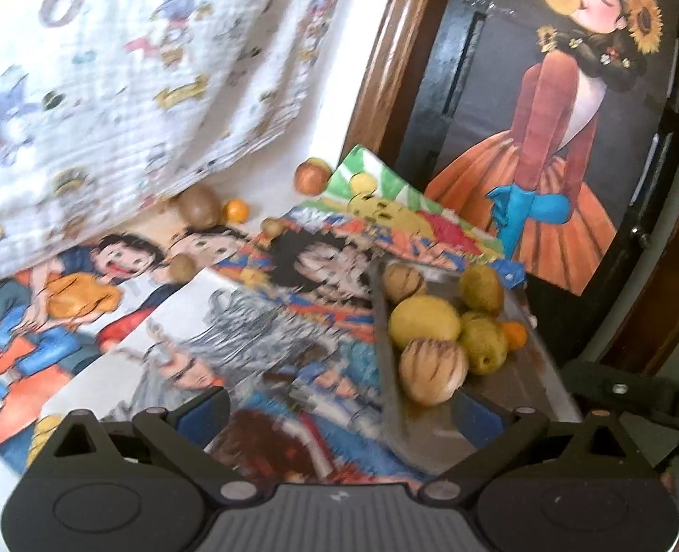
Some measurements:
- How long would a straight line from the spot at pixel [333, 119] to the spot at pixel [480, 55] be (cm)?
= 43.2
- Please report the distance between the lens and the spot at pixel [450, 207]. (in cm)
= 88.2
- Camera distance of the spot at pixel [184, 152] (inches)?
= 13.4
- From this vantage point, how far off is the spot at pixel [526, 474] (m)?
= 0.055
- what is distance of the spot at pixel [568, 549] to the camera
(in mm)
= 32
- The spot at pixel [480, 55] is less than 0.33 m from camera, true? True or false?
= False.
